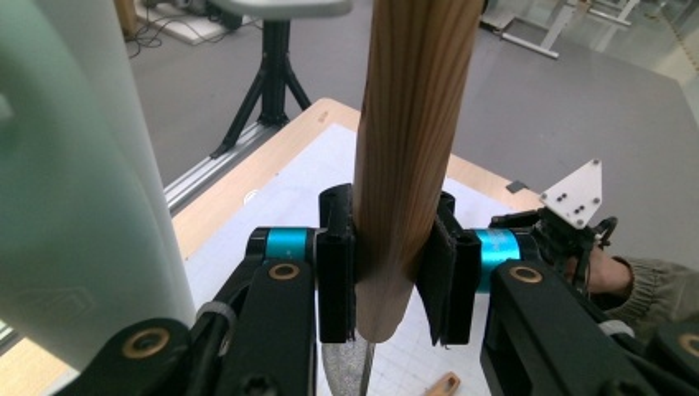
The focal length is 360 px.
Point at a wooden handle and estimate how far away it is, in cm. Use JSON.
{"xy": [422, 28], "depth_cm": 5.7}
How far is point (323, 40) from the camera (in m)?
2.399
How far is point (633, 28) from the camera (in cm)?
396.4
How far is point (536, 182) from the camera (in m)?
1.765
